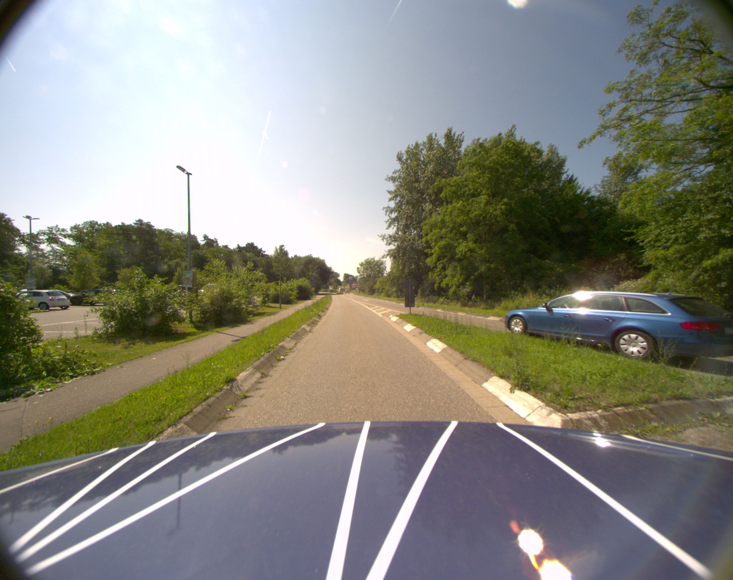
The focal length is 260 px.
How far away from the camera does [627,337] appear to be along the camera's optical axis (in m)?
5.28

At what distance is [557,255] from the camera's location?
22.3 metres

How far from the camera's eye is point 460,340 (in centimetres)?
689

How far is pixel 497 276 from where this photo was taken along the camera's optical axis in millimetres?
20865

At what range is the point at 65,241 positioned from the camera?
237 ft

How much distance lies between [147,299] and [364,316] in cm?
1052

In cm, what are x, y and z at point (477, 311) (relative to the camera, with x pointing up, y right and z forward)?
(-119, 714, 1682)

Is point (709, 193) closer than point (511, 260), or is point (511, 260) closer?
point (709, 193)

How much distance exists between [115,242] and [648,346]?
3810 inches

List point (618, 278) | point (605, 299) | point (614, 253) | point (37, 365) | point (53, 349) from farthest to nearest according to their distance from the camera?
1. point (614, 253)
2. point (618, 278)
3. point (605, 299)
4. point (53, 349)
5. point (37, 365)

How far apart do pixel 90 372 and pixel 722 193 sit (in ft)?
56.9

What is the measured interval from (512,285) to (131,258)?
84.4m

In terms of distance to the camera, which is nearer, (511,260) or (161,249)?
(511,260)

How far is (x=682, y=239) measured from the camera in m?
7.25

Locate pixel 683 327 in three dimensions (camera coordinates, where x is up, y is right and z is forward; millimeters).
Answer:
(-617, 5655, 4607)

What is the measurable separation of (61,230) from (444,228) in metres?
106

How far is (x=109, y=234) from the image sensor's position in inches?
2834

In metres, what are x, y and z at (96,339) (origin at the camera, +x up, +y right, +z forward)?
(-1.72, -9.94, 9.43)

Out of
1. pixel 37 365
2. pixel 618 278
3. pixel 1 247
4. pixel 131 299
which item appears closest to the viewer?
pixel 37 365

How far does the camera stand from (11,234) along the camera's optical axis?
63823 mm

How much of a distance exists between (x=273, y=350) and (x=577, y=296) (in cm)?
1640

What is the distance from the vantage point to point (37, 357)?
5.56 metres
